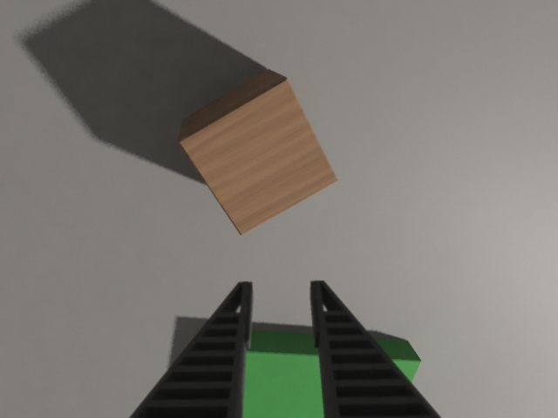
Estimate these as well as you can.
how far left-right is the cube at [256, 151] relative to the hand
11 mm to the left
how far left-right is the point at [51, 372] relative to the hand
164 mm to the left
how far left-right is the point at [109, 117] relative to the hand
97 mm to the left
how far left-right is the point at [159, 253] relative to the hand
80 mm to the left
Teleop check — nudging the hand 36 mm forward, would it still be short of the cube at [256, 151]?
yes
Determine if the end effector, advanced 300 mm along its pointing direction, would still be short of the point at [159, 253].
no
